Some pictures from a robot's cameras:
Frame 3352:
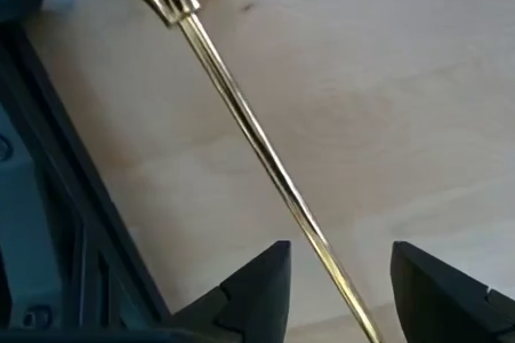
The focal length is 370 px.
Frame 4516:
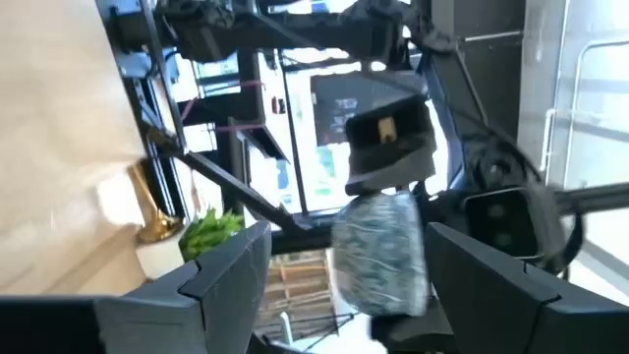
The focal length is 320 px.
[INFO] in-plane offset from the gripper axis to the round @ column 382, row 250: 19 millimeters to the right; 23 millimeters down
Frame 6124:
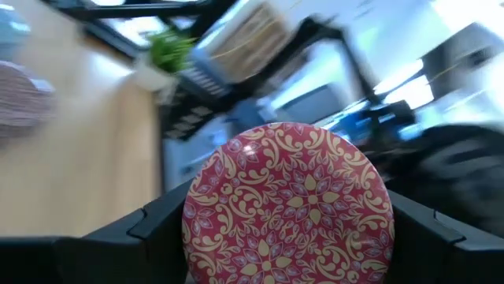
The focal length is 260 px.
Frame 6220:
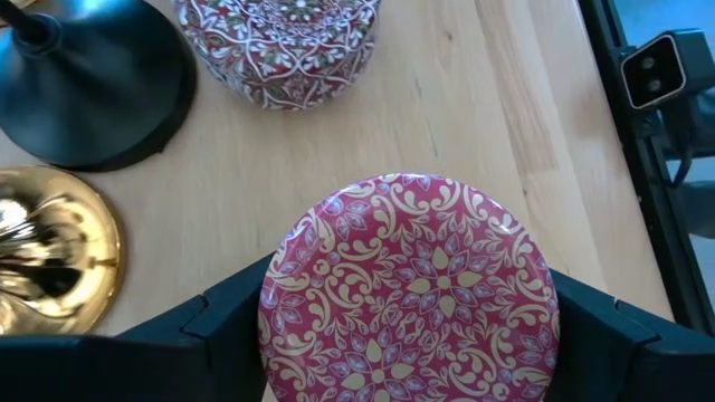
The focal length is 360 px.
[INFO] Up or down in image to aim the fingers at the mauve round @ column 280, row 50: Up
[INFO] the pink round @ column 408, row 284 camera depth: 76 millimeters
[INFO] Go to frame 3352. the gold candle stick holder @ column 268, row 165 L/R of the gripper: Left
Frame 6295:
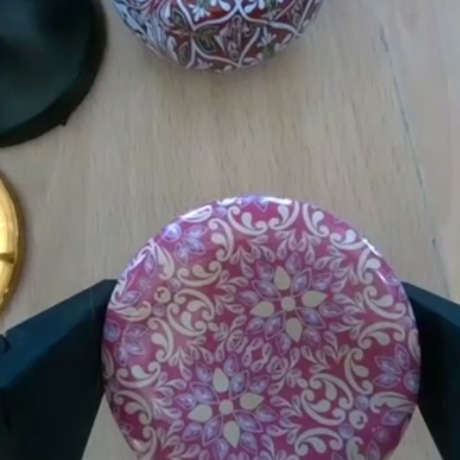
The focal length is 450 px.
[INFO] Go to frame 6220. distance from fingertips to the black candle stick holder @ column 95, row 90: 116 millimeters
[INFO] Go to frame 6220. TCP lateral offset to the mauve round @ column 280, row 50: 33 millimeters to the left
